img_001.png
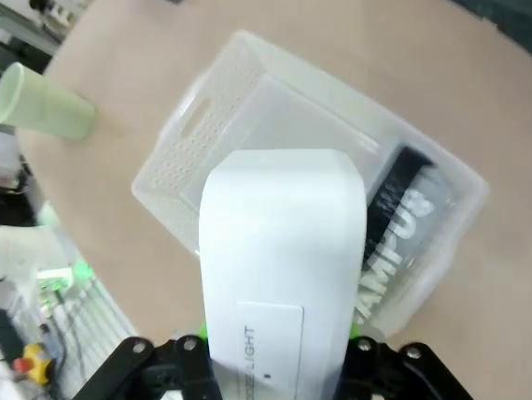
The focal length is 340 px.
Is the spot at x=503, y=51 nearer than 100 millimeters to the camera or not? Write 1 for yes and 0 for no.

0

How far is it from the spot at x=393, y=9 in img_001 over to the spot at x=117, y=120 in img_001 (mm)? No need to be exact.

423 millimeters.

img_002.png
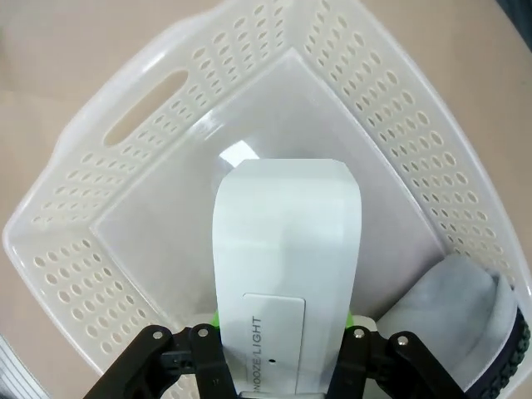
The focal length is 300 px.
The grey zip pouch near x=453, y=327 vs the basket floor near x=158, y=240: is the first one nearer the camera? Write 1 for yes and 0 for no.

1

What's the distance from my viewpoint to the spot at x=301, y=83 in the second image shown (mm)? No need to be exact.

189 millimeters.

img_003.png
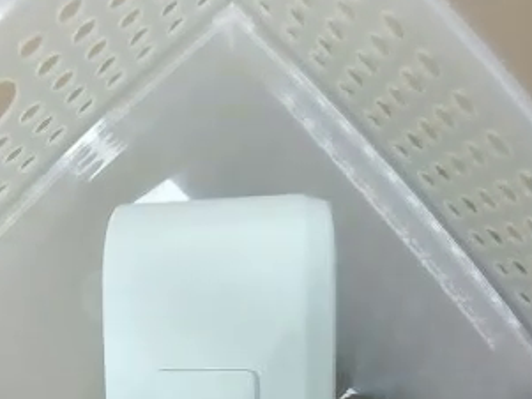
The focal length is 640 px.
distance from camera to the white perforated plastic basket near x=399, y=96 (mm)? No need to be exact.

165 millimeters.

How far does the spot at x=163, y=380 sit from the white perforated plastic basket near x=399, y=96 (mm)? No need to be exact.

93 millimeters.

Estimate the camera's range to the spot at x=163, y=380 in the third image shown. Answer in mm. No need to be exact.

127 millimeters.

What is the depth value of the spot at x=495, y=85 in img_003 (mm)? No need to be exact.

131 millimeters.

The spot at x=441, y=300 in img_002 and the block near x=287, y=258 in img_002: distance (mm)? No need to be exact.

127 millimeters.

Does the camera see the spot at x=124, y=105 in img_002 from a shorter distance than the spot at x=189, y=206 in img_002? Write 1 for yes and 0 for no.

1

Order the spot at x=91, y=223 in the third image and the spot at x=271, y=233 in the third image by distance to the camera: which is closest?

The spot at x=271, y=233 in the third image.

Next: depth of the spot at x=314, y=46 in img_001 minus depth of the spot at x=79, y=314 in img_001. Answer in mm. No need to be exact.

-229 millimeters.

